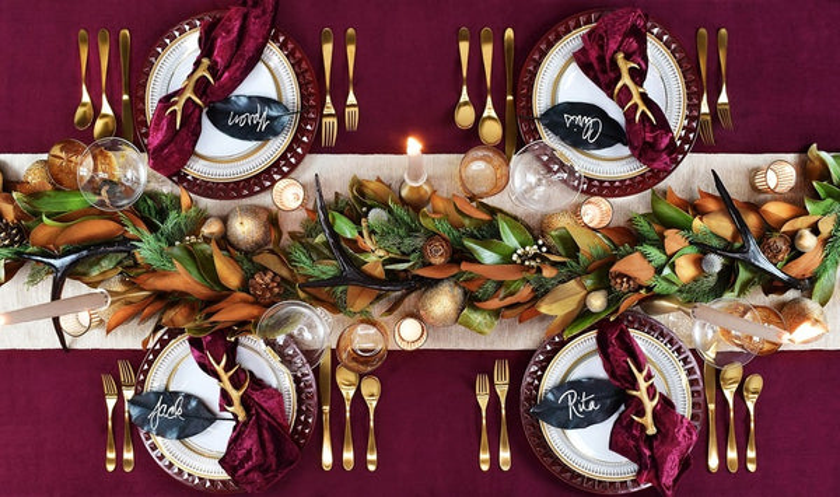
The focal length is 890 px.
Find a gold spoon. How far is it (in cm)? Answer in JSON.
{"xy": [489, 112], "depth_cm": 158.6}
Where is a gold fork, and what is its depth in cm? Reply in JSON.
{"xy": [328, 107], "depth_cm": 158.5}
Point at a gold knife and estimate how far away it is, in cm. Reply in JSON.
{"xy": [510, 97], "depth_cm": 158.4}
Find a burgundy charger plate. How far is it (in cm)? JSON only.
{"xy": [679, 137], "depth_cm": 157.2}
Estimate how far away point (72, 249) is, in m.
1.528
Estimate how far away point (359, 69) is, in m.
1.602
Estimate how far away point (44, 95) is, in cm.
161.0
